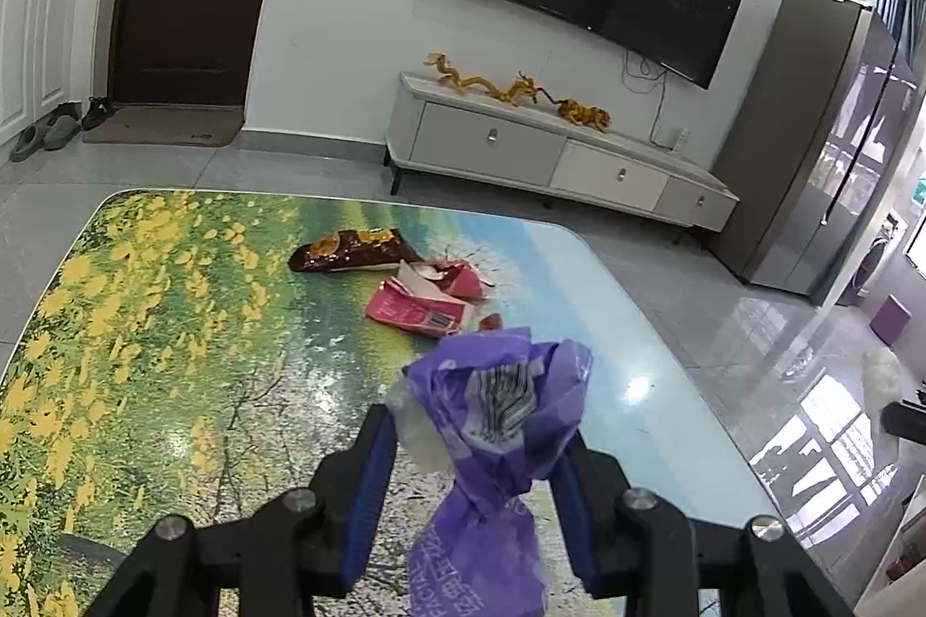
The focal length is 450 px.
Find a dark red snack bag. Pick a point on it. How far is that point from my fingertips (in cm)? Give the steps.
Where the fingertips would meet: pixel (468, 415), depth ≈ 13.1 cm
Dark red snack bag: pixel (350, 247), depth ≈ 36.1 cm
Forward = object depth - fingertip depth = 36.1 - 13.1 = 23.0 cm
Right of the fingertips ≈ -9.9 cm
Down from the fingertips ≈ -7.9 cm
Total distance = √(forward² + right² + down²) = √(23.0² + (-9.9)² + (-7.9)²) = 26.3 cm
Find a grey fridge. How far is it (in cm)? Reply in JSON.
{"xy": [808, 150], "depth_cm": 166.9}
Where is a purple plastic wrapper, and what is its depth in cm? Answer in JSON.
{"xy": [503, 398], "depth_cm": 10.3}
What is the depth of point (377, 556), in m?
0.196
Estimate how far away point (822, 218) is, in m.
1.918
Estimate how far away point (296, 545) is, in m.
0.067
